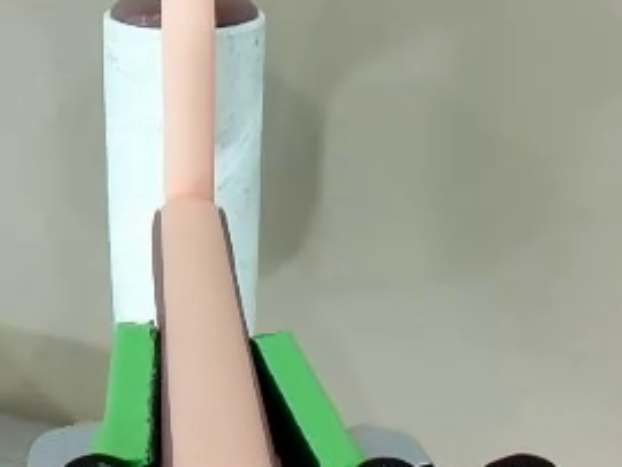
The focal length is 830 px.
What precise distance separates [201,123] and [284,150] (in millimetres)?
109

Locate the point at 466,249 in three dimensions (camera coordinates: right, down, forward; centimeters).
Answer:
(5.4, 0.6, 28.9)

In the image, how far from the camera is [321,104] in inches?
11.03

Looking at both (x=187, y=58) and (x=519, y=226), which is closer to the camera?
(x=187, y=58)

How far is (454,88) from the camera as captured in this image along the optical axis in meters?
0.272

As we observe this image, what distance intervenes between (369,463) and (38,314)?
0.790ft

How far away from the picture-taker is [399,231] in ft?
0.953

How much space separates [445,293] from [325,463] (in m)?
0.187

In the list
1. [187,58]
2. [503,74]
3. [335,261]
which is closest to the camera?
[187,58]

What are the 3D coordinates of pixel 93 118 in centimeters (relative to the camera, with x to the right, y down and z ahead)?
(-7.9, -4.1, 29.3)

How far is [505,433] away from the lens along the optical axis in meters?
0.309

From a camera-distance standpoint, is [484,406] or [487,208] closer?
[487,208]

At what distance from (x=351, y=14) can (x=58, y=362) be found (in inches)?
7.12

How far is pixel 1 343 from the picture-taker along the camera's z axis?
1.082ft

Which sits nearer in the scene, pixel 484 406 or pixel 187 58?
pixel 187 58

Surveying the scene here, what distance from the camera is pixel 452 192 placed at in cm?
28.3

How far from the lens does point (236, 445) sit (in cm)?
11.8

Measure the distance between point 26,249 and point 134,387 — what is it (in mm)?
206

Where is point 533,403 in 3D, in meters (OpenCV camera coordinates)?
(0.084, 0.065, 0.304)

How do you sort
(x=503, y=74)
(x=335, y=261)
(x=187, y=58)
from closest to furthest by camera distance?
(x=187, y=58) < (x=503, y=74) < (x=335, y=261)

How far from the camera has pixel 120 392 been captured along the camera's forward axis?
124 mm

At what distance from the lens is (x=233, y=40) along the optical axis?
189mm

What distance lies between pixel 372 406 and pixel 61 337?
0.126 metres
